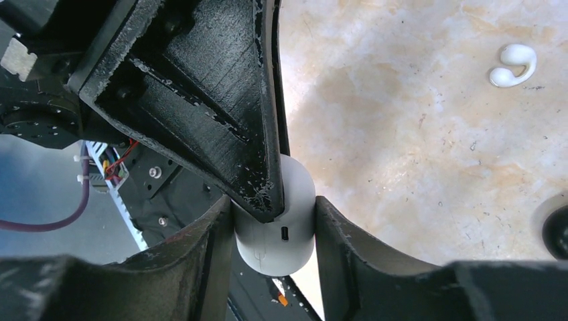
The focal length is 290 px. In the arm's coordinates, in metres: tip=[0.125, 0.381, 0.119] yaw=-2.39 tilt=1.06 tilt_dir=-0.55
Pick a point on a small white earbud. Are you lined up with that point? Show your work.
Small white earbud: pixel (517, 53)
Going straight down, the gripper lands at: (276, 202)
Error right in the picture ~ 0.131 m
Error up in the picture ~ 0.096 m
Picture right, in the arm's axes = (cos(yaw), sin(yaw)) = (cos(-2.39), sin(-2.39)) = (-0.731, -0.683)
Picture up, in the arm's axes = (-sin(yaw), cos(yaw)) = (0.683, -0.731)
Move = error right * picture right + error up * picture up = 0.131 * (-0.731, -0.683) + 0.096 * (0.683, -0.731) = (-0.030, -0.160) m
Goal = tip + move = (0.125, 0.381) + (-0.030, -0.160) = (0.095, 0.221) m
Length of the move = sqrt((-0.030)**2 + (-0.160)**2) = 0.163 m
Lined up (within 0.02 m)? 0.163 >= 0.02, so no
